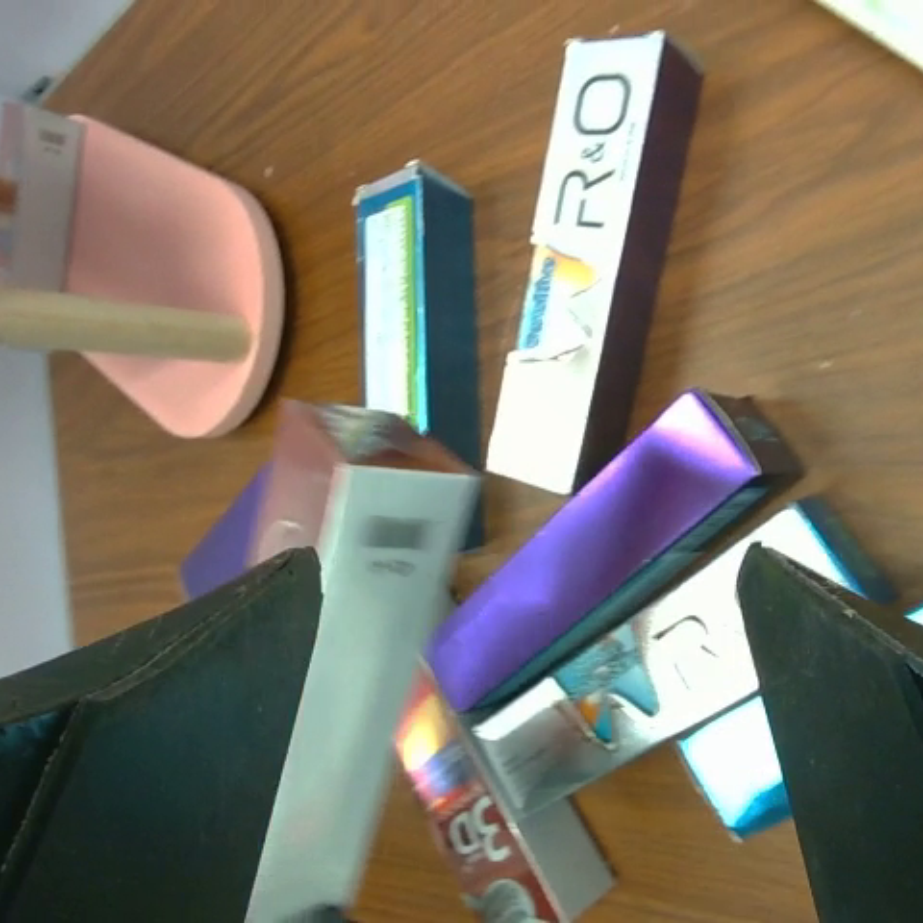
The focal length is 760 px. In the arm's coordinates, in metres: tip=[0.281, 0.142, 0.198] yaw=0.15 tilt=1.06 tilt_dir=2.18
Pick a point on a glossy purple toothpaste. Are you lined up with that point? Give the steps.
Glossy purple toothpaste: pixel (708, 460)
Going straight down, the gripper lands at: (785, 532)
Error right in the image ≈ -0.024 m
Error up in the image ≈ 0.025 m
Image right, in the arm's axes = (cos(yaw), sin(yaw)) = (cos(0.15), sin(0.15)) = (0.989, 0.149)
Image up, in the arm's axes = (-sin(yaw), cos(yaw)) = (-0.149, 0.989)
Move = error right * image right + error up * image up = -0.024 * (0.989, 0.149) + 0.025 * (-0.149, 0.989) = (-0.027, 0.021) m
Target = tip + move = (0.281, 0.142) + (-0.027, 0.021) = (0.254, 0.163) m
Length of the move = sqrt((-0.027)^2 + 0.021^2) = 0.034 m
Lined up (within 0.02 m)? 0.034 >= 0.02, so no
